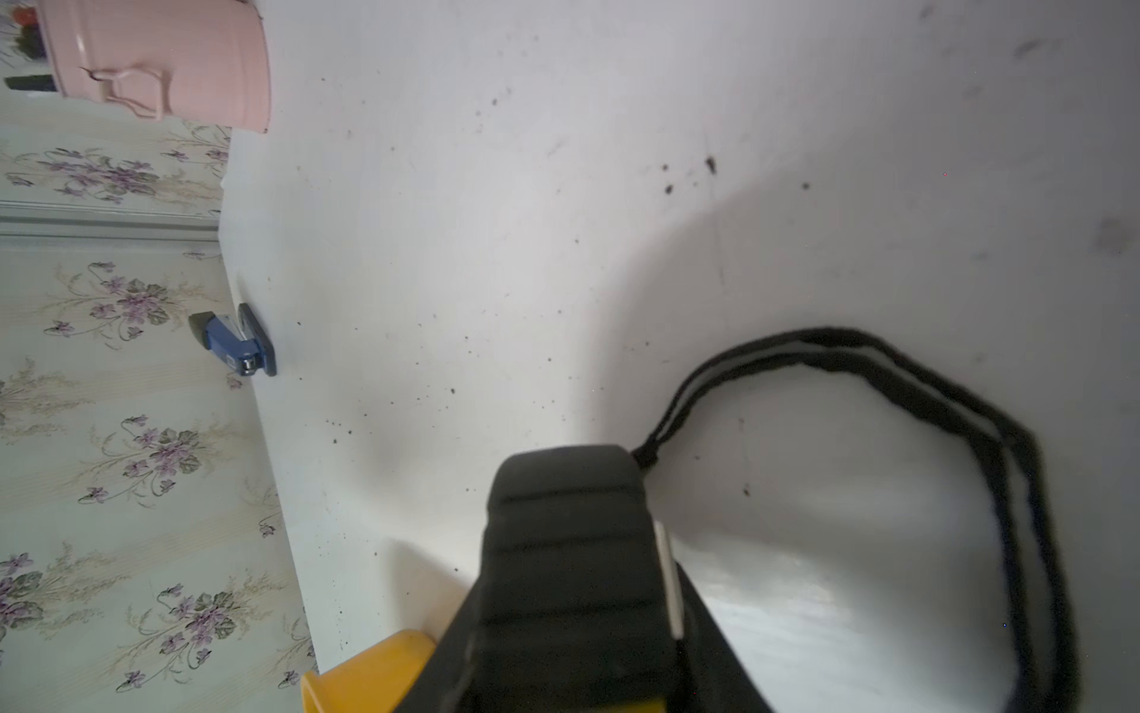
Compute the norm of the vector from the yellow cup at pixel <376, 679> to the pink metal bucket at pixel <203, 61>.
411 millimeters
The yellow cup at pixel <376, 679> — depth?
222 millimeters
